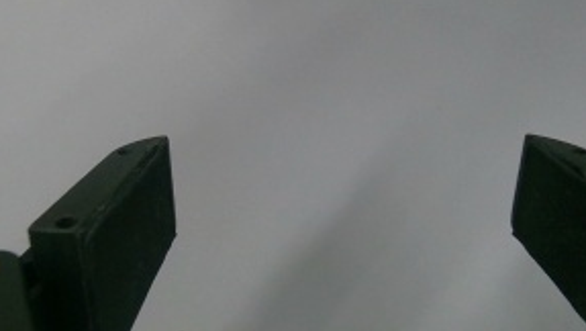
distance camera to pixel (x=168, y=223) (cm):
9.7
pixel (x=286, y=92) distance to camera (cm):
19.2
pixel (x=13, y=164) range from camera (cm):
19.5
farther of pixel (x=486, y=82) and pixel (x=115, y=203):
pixel (x=486, y=82)
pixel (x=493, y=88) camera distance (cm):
17.8
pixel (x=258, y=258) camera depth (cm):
16.0
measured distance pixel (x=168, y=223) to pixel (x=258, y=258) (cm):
6.8
